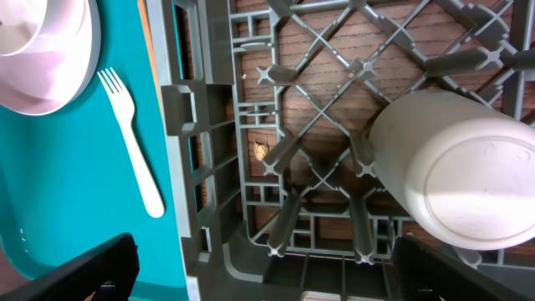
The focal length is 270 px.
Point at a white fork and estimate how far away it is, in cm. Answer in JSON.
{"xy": [119, 96], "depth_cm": 27.2}
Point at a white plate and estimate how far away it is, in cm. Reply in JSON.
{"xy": [45, 78], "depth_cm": 29.4}
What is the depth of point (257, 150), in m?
0.250
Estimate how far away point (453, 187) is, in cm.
10.9
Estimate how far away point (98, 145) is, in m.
0.300
